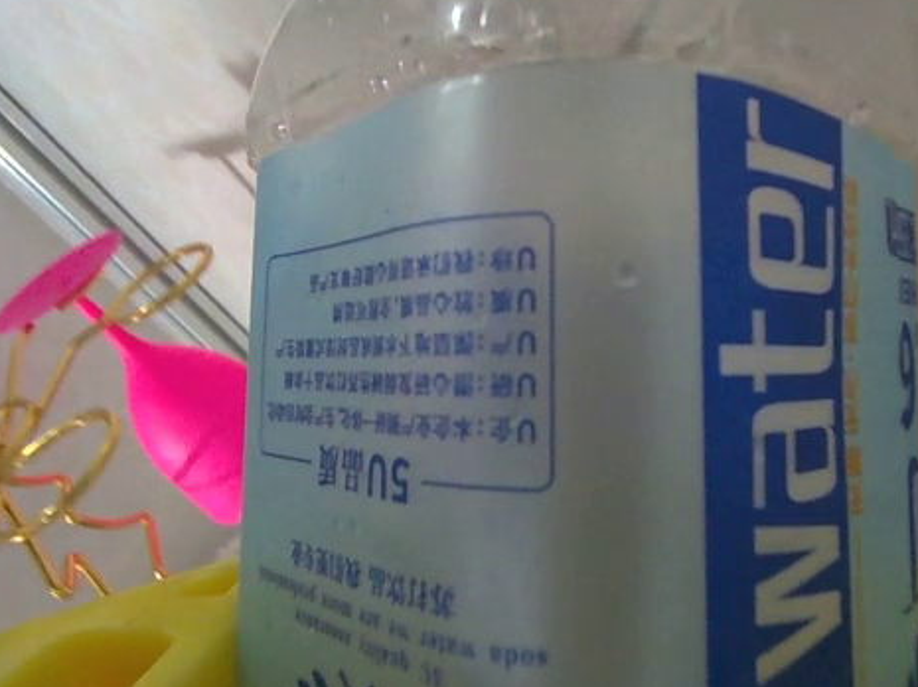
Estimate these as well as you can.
Work out how the tool tip must move in its own frame to touch the blue-labelled bottle at (585, 462).
right 0.000 m, up 0.040 m and back 0.028 m
